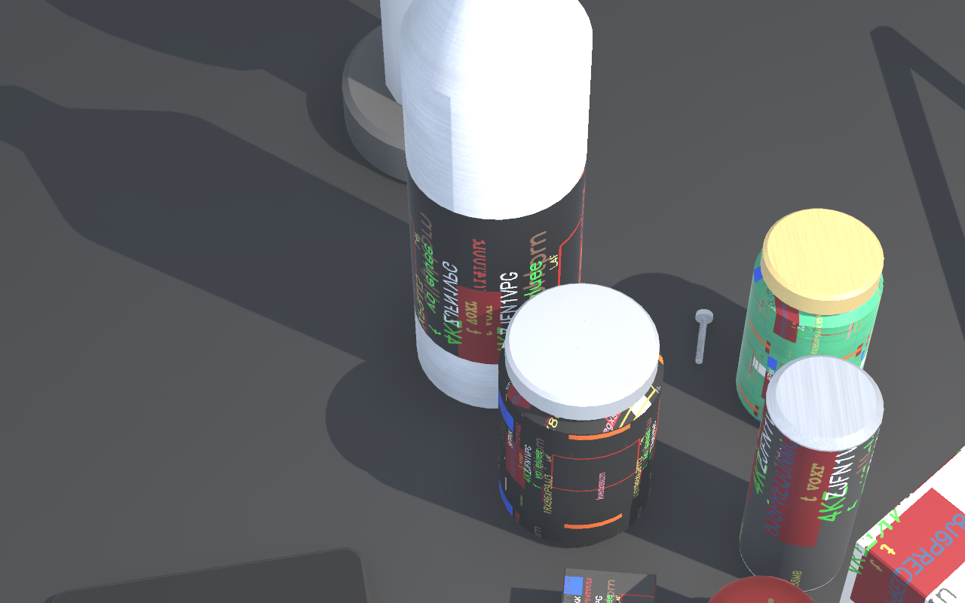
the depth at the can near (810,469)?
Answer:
86.3 centimetres.
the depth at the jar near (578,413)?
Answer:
87.8 centimetres.
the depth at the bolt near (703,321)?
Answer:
105.0 centimetres.
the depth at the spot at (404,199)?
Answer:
111.6 centimetres.
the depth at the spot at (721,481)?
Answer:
99.3 centimetres.
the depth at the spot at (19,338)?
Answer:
105.5 centimetres.
